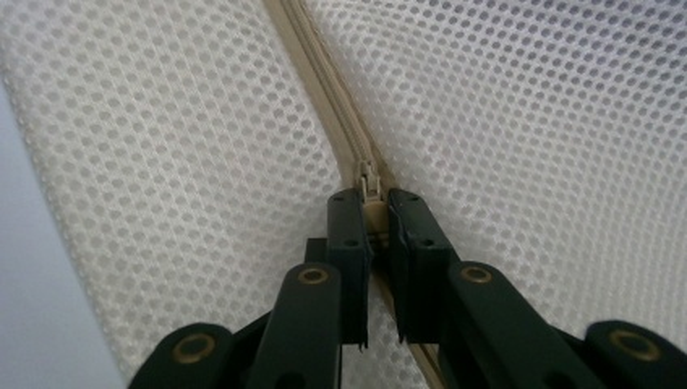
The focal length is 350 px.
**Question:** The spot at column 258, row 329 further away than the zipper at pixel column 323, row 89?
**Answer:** No.

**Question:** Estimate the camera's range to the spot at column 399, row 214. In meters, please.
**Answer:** 0.085 m.

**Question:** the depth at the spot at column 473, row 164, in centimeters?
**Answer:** Estimated at 10.9 cm.

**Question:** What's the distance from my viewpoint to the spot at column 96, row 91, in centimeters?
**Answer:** Depth: 12.0 cm.

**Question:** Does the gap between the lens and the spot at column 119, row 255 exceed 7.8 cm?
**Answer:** Yes.

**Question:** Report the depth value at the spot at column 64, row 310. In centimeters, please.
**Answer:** 11.7 cm from the camera.

